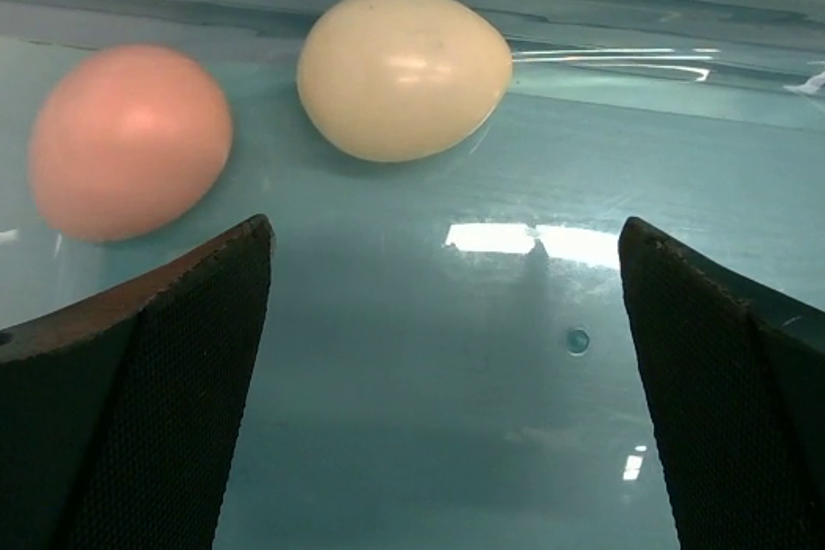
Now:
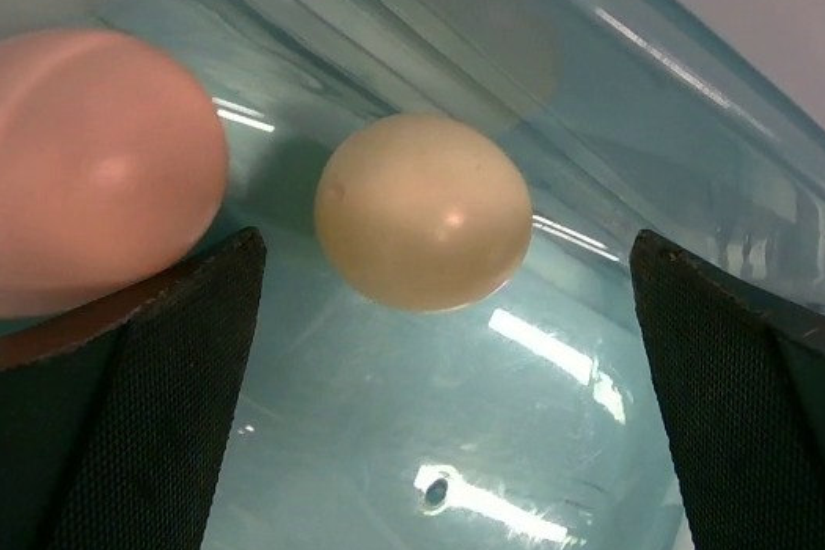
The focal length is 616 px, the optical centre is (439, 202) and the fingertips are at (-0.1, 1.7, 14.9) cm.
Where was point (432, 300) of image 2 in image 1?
[425, 147]
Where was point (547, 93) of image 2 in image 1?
out of view
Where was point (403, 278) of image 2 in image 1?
[386, 137]
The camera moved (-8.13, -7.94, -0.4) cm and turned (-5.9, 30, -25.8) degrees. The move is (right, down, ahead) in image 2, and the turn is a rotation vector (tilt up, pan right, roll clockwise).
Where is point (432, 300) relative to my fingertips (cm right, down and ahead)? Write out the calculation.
Match in image 1: (425, 147)
Lens distortion: small
Corrected for the turn = (425, 147) rotated by (5.9, -30, 25.8) degrees = (123, -12)
Disparity in y = -12 - 300 = -312 px
Pixels from centre = -12 - 202 = -214 px
Depth = (focal length × move down - pixels from centre × move ahead) / disparity = (616 × (-7.94) - (-214) × (-0.4)) / (-312) = (-4891.04 - 85.6) / (-312) = -4976.64 / (-312) = 16.0 cm
Right of the camera = (x - centre x) × depth / focal length = (432 - 439) × 16.0 / 616 = -0.2 cm
Down from the camera = (y - centre y) × depth / focal length = (300 - 202) × 16.0 / 616 = 2.5 cm
Offset = (right, down, depth) - fingertips = (-0.2, 2.5, 16.0) - (-0.1, 1.7, 14.9) = (-0.1, 0.8, 1.1) cm
Is that point where the fingertips would close? maybe
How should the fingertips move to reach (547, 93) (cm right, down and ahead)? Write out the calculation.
Match in image 1: out of view, so can't triangulate
Depth ≈ 19.7 cm
Right of the camera = (x - centre x) × depth / focal length = (547 - 439) × 19.7 / 616 = 3.5 cm
Down from the camera = (y - centre y) × depth / focal length = (93 - 202) × 19.7 / 616 = -3.5 cm
Offset = (right, down, depth) - fingertips = (3.5, -3.5, 19.7) - (-0.1, 1.7, 14.9) = (3.6, -5.2, 4.8) cm
Is that point where the fingertips would close? no
